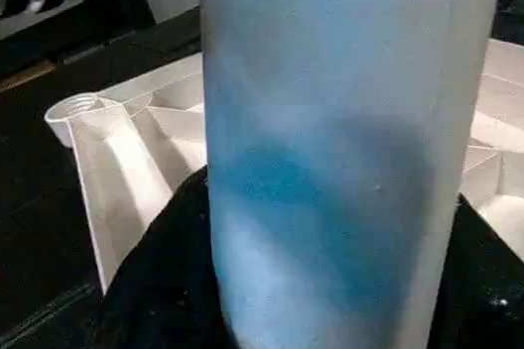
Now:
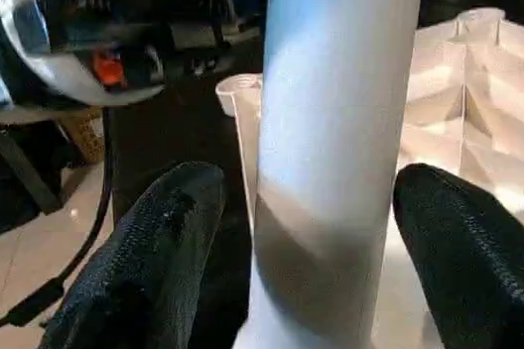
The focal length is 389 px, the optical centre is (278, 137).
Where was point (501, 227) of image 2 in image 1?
on the gripper
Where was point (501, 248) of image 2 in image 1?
on the gripper
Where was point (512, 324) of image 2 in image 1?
on the gripper
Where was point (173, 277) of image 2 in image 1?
on the gripper
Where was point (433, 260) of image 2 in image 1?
on the gripper
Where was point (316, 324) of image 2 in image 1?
out of view
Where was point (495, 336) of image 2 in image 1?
on the gripper
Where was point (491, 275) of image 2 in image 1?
on the gripper
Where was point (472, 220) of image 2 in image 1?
on the gripper
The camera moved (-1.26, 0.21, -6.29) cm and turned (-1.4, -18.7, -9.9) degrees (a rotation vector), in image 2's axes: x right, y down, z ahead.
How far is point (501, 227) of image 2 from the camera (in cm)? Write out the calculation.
In image 1: it moves with the camera, so can't triangulate
Estimated depth ≈ 7.2 cm
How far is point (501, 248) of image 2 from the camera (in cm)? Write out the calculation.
In image 1: it moves with the camera, so can't triangulate
Estimated depth ≈ 6.7 cm
